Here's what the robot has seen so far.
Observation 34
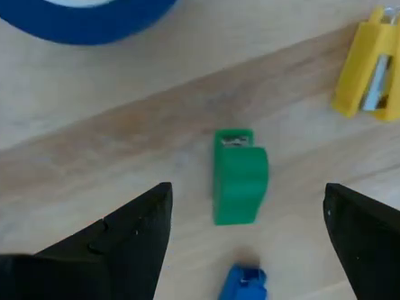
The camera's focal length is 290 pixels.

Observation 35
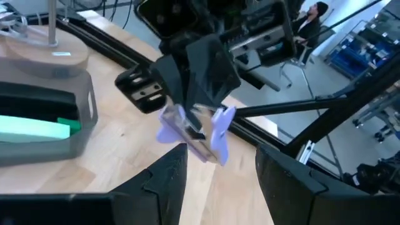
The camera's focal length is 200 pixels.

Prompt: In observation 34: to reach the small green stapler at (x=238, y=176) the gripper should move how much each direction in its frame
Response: Move the gripper 0.3 cm left, 0.7 cm up and 0.2 cm back.

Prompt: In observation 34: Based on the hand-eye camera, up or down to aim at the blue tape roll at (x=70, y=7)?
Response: The gripper should go up.

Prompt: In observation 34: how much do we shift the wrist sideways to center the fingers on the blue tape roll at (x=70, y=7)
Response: 4.8 cm left, roughly.

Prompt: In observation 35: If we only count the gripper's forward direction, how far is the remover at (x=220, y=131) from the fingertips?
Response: I'd say 1.6 cm.

